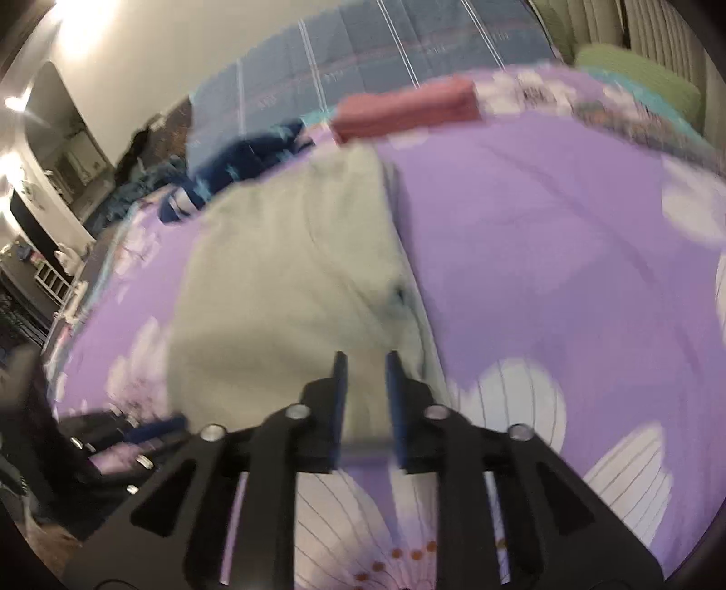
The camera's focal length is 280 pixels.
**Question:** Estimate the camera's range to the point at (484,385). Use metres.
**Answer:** 0.113

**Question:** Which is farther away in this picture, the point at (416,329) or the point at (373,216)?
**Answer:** point at (373,216)

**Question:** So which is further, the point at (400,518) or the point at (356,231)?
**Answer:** point at (356,231)

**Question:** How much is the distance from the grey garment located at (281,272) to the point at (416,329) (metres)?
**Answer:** 0.113

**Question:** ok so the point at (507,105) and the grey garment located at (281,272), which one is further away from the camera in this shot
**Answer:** point at (507,105)

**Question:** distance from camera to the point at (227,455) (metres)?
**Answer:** 0.062

